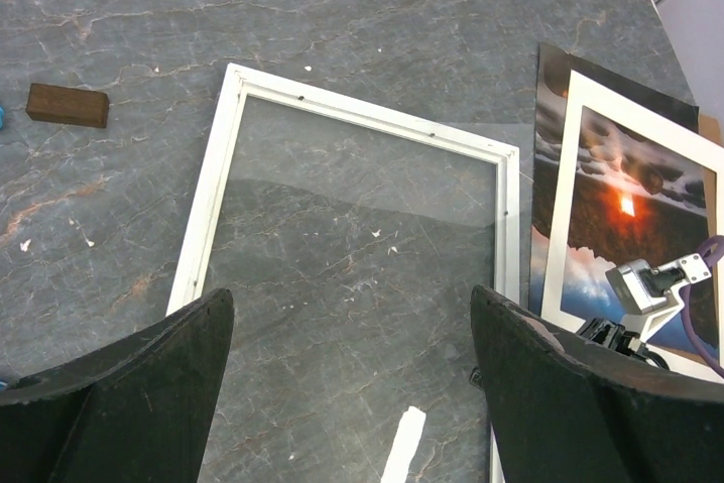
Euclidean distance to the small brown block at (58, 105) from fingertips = 378 millimetres
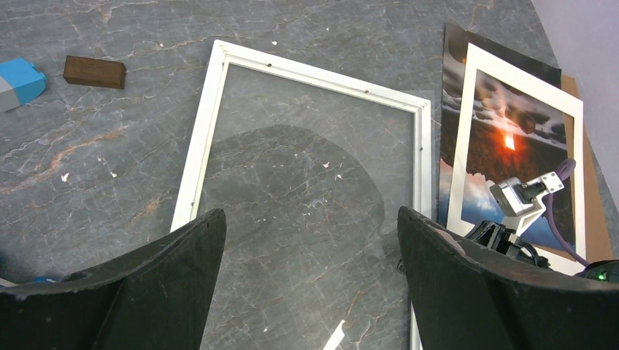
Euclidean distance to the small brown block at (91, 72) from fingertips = 373 millimetres
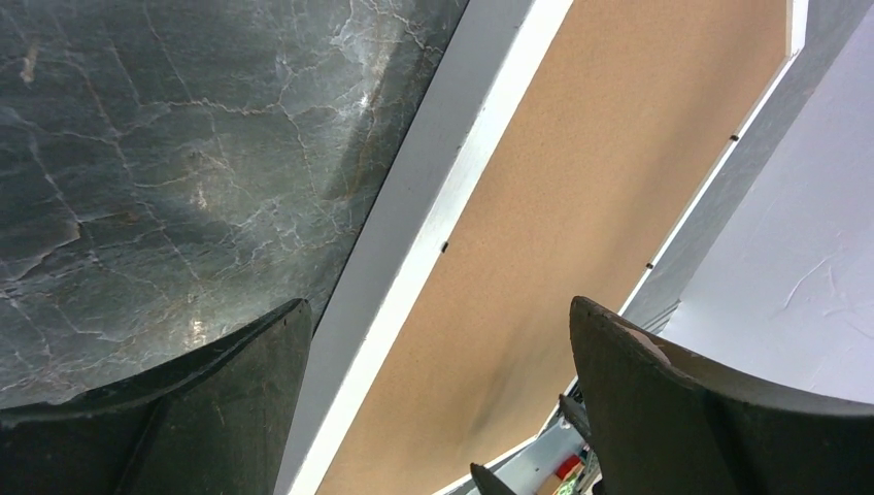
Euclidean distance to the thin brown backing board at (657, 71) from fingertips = 174 millimetres
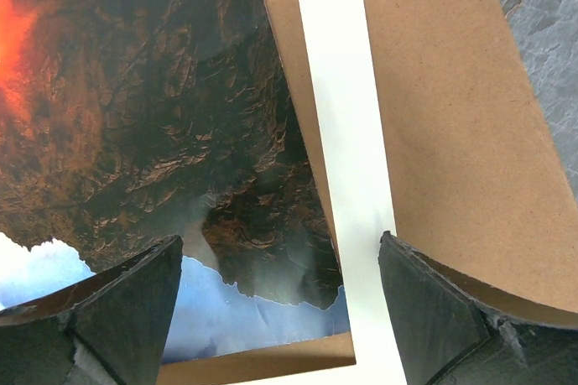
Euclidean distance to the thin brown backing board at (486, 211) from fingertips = 85 millimetres
